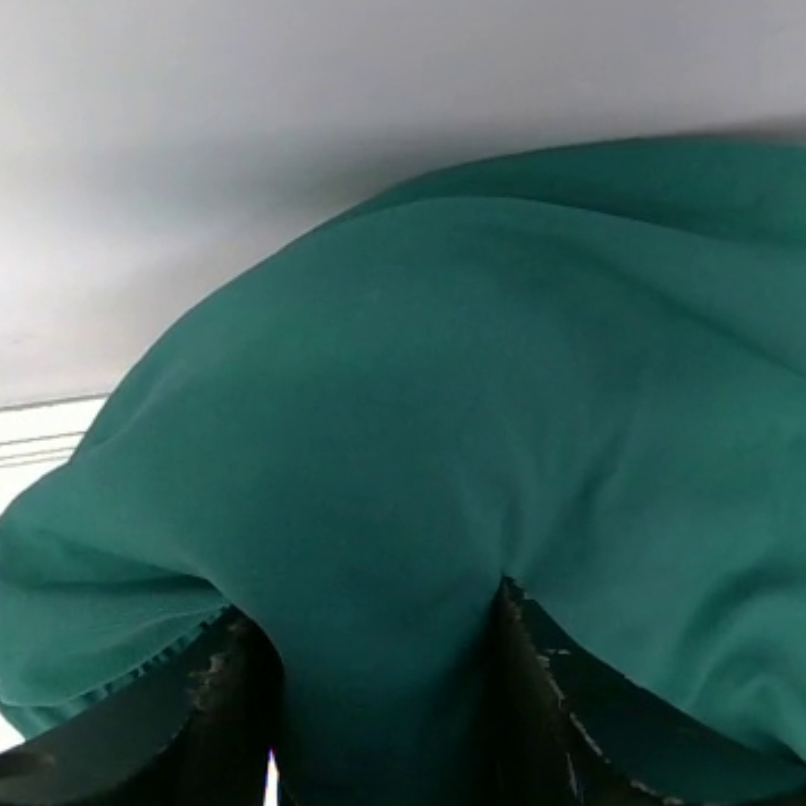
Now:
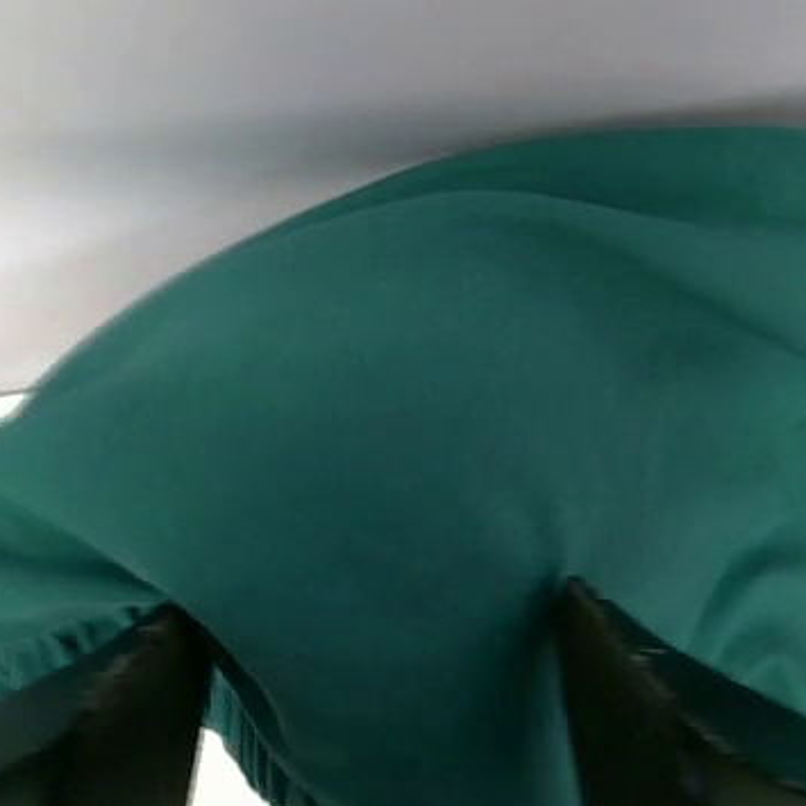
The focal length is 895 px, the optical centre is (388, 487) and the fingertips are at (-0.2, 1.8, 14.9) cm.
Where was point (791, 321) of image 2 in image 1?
[790, 340]
